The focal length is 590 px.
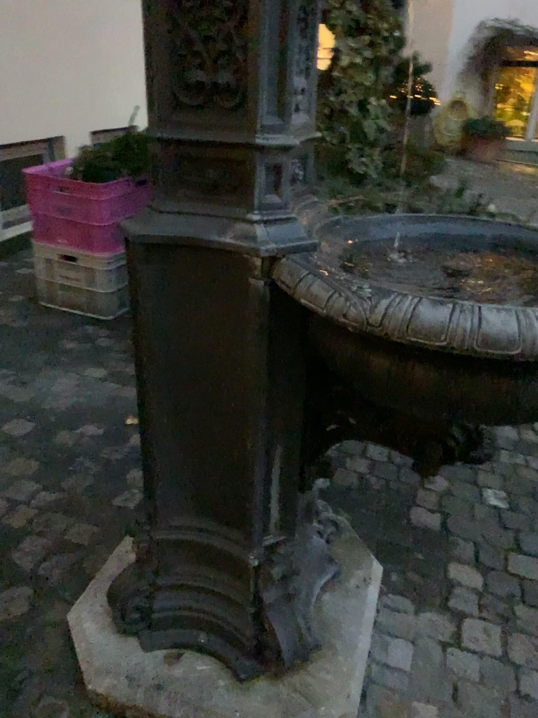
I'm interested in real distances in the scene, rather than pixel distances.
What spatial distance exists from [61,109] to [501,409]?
4247 mm

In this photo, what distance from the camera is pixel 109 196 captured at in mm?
2969

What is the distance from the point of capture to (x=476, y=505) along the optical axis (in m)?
2.03

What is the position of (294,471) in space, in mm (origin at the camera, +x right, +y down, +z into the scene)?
(55, 252, 1242)

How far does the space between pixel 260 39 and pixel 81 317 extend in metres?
2.43

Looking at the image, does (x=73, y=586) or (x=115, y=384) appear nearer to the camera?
(x=73, y=586)

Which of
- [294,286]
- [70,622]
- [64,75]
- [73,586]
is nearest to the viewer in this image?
[294,286]

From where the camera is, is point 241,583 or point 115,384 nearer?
point 241,583

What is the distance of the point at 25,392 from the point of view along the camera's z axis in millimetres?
2432

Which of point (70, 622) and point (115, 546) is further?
point (115, 546)

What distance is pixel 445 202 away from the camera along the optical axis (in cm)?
244

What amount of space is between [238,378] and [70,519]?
1016mm

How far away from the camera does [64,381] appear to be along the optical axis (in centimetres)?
255

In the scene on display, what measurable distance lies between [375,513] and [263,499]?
886 millimetres

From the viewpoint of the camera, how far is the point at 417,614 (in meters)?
1.59

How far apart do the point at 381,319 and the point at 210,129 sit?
43 cm

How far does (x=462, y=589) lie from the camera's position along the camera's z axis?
5.55 feet

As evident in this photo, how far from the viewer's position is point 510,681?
144cm

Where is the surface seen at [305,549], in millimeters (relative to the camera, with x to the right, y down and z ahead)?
(94, 498, 1483)

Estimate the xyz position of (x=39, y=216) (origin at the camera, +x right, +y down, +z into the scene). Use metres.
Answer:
(-1.17, -0.69, 3.03)

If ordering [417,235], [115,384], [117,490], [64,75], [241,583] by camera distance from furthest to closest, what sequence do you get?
[64,75]
[115,384]
[117,490]
[241,583]
[417,235]

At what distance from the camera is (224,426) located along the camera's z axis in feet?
3.78

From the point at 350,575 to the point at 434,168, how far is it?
6.39 feet
